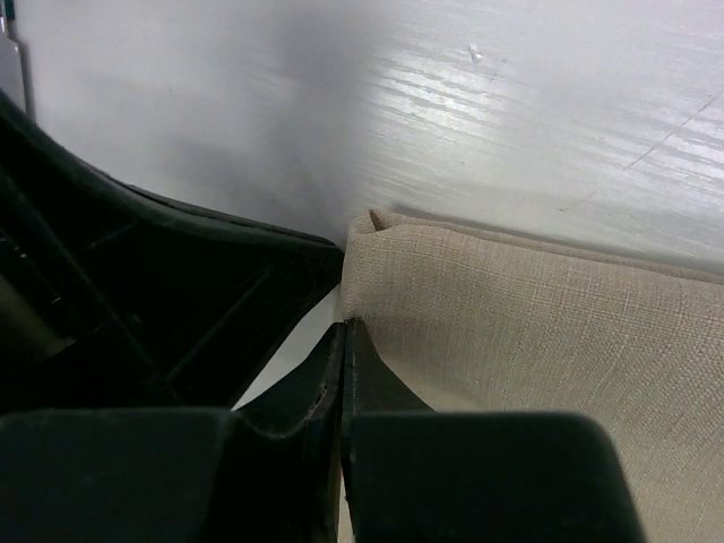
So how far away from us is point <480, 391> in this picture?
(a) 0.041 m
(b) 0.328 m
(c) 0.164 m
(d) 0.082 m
(c)
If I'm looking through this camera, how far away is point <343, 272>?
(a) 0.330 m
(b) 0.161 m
(b)
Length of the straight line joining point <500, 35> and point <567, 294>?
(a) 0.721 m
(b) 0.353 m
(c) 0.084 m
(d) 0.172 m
(c)
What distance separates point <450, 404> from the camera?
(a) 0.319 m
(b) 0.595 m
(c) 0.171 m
(c)
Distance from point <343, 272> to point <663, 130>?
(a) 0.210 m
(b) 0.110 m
(b)
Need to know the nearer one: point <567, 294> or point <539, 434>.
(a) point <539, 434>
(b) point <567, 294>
(a)
